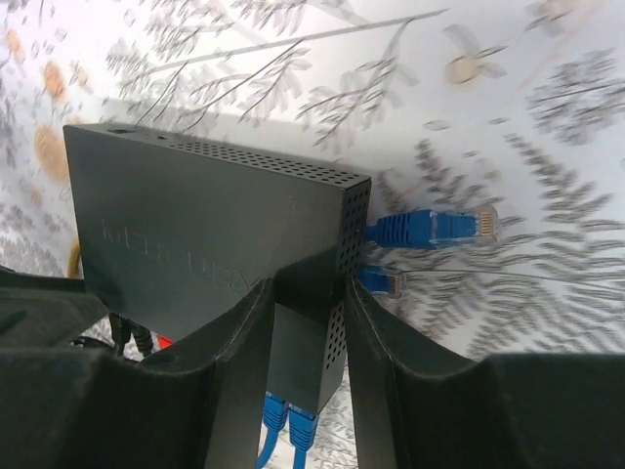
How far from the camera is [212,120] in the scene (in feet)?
0.589

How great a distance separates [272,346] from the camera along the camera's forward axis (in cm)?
15.8

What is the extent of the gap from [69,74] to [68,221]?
11.1cm

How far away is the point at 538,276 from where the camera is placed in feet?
0.443

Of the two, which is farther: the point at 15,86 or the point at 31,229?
the point at 31,229

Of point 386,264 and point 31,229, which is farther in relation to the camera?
point 31,229

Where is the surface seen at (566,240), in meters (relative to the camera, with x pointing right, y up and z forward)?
(0.084, -0.001, 0.126)

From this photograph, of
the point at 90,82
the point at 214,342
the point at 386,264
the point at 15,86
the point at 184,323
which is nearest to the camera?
the point at 214,342

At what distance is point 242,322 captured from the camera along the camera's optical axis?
0.098m

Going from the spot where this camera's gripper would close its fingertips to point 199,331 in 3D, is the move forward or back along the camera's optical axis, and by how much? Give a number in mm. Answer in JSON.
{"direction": "back", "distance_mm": 57}

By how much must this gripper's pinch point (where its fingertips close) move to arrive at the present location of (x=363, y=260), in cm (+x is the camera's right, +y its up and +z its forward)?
(2.4, 1.0, 1.8)

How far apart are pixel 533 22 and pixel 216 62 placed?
0.121m

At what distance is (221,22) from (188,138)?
54 millimetres

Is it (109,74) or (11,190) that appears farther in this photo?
(11,190)

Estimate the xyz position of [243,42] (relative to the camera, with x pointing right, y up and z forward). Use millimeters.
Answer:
(-28, 80, 156)

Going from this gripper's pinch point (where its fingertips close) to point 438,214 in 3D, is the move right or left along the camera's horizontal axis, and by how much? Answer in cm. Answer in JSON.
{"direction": "right", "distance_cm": 4.6}

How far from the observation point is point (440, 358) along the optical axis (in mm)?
74

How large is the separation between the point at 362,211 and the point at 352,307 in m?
0.040

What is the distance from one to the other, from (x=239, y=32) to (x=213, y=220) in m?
0.077

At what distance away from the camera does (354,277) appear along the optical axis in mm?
155

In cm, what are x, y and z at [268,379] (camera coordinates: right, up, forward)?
(-1.9, -6.1, 16.6)

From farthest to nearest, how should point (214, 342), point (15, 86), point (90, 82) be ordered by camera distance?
point (15, 86) > point (90, 82) > point (214, 342)

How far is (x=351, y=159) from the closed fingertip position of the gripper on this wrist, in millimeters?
53

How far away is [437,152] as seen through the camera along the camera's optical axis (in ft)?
0.445

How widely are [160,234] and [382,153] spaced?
0.105 metres

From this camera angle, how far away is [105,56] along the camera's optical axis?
0.197 meters

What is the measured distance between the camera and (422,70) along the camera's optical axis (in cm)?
12.8
